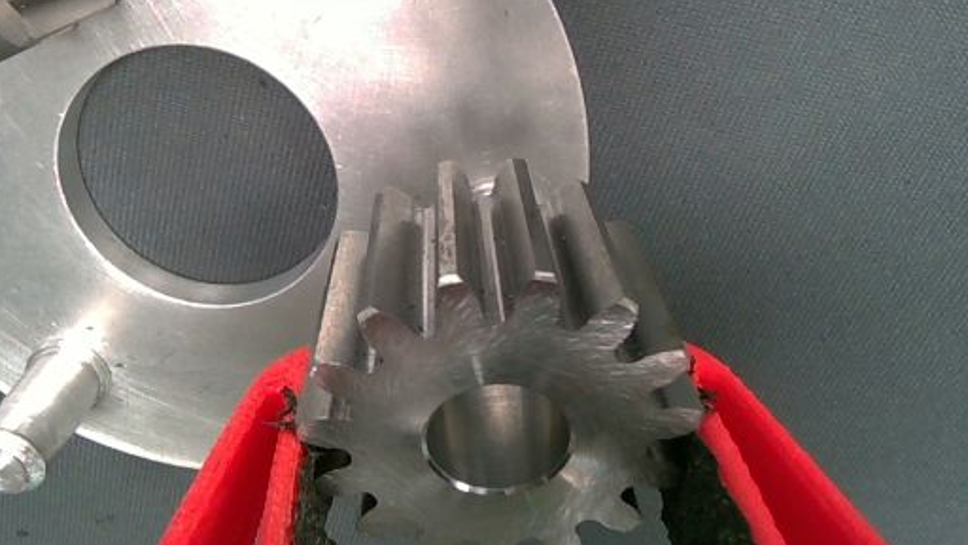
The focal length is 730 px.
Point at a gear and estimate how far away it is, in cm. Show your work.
Position in the image: (496, 383)
Edge pixels: (319, 446), (657, 293)
Size in the image = sqrt((657 - 319)**2 + (446 - 293)**2) = 371 px
Real size ~ 3.9 cm
Distance = focal length * real size / size in the image = 730 * 3.9 / 371 = 7.7 cm
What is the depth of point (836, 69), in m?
0.121
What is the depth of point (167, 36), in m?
0.116
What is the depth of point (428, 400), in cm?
7.4
